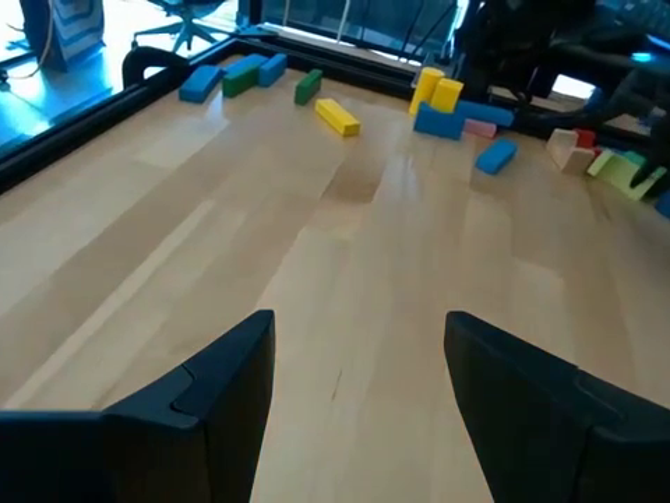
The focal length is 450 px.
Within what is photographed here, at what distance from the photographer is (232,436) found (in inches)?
2.73

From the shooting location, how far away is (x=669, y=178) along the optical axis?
19.38 inches

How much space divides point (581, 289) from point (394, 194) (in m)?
0.19

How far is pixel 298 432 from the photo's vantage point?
254 millimetres

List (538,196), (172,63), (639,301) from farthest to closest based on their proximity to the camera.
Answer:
(172,63) > (538,196) > (639,301)

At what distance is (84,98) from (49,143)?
7.158 feet

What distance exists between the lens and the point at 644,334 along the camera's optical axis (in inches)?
14.73

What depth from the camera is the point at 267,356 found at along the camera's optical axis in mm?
92

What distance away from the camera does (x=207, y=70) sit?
57.7cm

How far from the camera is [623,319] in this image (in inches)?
15.06

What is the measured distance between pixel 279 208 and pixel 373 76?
0.35m

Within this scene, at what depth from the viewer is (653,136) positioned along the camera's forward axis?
46.2 cm

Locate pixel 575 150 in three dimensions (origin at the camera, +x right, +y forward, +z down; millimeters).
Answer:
(288, 558, -121)

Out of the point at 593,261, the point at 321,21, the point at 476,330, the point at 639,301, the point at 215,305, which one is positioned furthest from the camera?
the point at 321,21

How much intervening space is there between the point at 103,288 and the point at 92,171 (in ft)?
0.50

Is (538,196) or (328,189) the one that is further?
(538,196)

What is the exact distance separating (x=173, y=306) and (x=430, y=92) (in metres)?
0.44

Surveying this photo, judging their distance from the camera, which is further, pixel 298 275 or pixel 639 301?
pixel 639 301

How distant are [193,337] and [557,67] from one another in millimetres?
842

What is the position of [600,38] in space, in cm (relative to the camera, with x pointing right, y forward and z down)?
(45.8, 80.7, -36.8)

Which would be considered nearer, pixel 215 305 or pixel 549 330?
pixel 215 305

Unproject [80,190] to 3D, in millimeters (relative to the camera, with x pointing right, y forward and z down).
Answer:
(-220, 376, -52)

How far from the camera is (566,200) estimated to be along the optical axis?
1.702 feet
